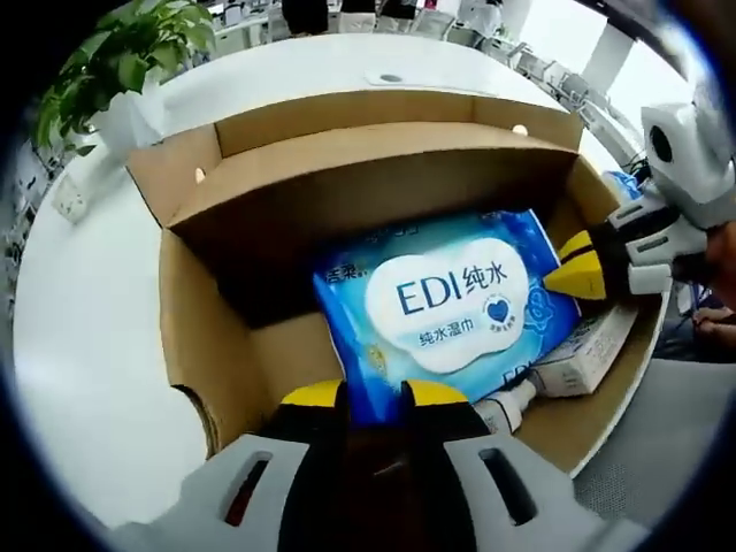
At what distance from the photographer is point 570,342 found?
116 mm

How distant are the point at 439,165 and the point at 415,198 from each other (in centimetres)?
2.3

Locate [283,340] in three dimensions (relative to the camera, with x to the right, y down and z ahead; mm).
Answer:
(-58, 42, 141)

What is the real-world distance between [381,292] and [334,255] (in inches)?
1.31

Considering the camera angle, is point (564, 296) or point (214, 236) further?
point (564, 296)

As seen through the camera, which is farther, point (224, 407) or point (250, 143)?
point (250, 143)

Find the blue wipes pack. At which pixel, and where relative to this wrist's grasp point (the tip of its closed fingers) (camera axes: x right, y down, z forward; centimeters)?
[449,304], offset (4.3, -3.4, 0.6)

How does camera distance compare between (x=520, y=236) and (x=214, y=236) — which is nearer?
(x=214, y=236)

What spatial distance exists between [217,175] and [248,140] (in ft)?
0.268

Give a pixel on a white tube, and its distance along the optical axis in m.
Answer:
[512,403], 0.113 m

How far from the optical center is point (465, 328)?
0.127 metres

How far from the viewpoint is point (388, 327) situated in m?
0.123

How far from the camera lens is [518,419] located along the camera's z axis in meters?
0.106

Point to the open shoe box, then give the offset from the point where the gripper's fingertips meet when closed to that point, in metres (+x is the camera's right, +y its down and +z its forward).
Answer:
(197, 334), offset (-0.064, -0.028, -0.054)

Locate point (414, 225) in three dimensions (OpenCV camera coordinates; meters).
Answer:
(0.023, -0.029, 0.144)

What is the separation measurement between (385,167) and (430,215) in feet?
0.180

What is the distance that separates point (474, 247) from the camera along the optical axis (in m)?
0.145

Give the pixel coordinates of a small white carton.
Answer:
[587, 351]

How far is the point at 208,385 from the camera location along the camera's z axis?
0.211 feet

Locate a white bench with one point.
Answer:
(69, 299)

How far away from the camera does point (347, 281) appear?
0.422 ft

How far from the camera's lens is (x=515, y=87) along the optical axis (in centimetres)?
44.2
